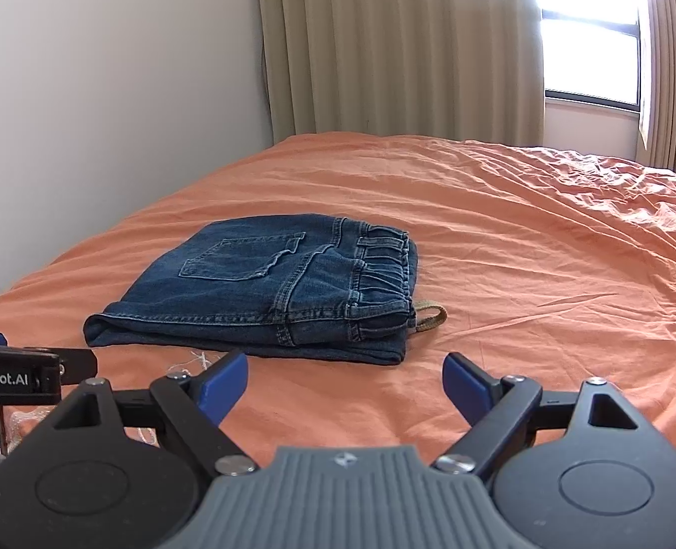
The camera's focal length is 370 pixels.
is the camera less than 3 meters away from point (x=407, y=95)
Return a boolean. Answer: True
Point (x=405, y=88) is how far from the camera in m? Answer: ~1.56 meters.
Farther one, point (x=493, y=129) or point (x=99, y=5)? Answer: Point (x=493, y=129).
